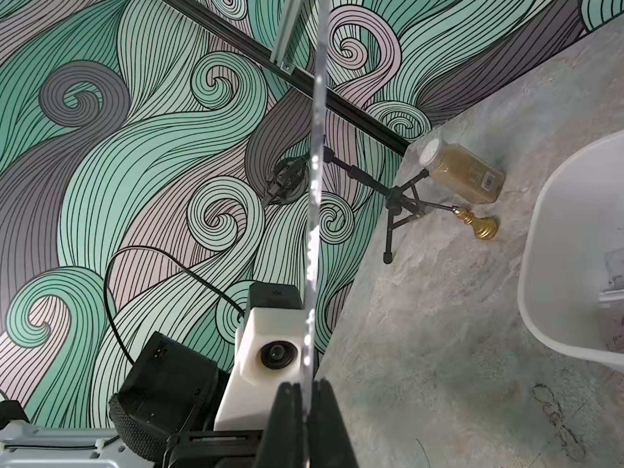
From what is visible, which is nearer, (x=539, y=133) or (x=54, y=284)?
(x=539, y=133)

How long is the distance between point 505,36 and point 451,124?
0.551 feet

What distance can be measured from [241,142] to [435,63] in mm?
442

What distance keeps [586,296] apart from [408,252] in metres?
0.32

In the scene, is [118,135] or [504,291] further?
[118,135]

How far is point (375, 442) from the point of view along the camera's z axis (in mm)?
449

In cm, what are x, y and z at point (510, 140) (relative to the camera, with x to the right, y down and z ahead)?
(27.5, -12.2, 45.2)

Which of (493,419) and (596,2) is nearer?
(493,419)

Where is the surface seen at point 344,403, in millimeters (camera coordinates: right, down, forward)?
(54, 268, 569)

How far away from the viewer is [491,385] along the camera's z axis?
0.32 metres

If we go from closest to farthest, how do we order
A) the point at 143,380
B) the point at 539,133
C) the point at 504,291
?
the point at 143,380 < the point at 504,291 < the point at 539,133

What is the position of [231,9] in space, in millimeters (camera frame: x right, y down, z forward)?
(-182, -472, 690)

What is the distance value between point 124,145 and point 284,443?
0.79 m

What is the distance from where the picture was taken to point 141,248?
70.1 centimetres

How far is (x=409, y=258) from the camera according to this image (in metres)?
0.57

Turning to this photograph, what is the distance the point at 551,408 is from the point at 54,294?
82.9cm

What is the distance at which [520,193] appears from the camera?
39.1 cm

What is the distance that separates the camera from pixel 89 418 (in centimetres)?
66.9

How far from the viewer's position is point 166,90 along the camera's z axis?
28.60 inches

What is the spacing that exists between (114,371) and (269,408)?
677mm

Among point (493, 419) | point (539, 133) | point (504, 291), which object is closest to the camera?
point (493, 419)

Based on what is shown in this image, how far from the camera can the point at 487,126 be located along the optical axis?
523mm

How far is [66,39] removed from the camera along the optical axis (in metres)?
0.68
